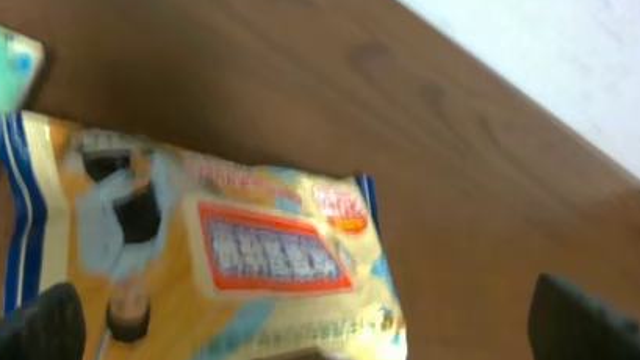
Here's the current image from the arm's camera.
shallower of the spot at pixel (427, 320) and the spot at pixel (429, 138): The spot at pixel (427, 320).
depth of the spot at pixel (208, 144): 11.5 inches.
the spot at pixel (298, 359) distance from viewpoint: 11.7 inches.
farther one between the spot at pixel (559, 212) and the spot at pixel (177, 80): The spot at pixel (559, 212).
depth of the spot at pixel (463, 119): 19.3 inches.
